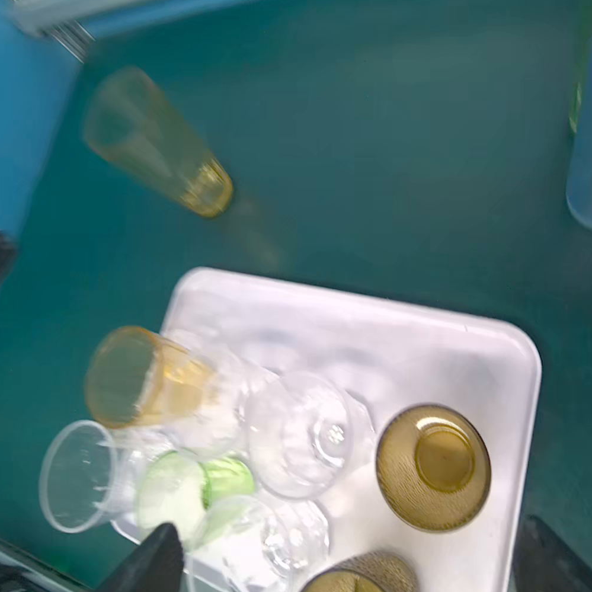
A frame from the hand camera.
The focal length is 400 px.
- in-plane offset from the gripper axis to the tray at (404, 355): 2.5 inches right, 4.2 inches down
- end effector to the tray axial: 9.7 inches
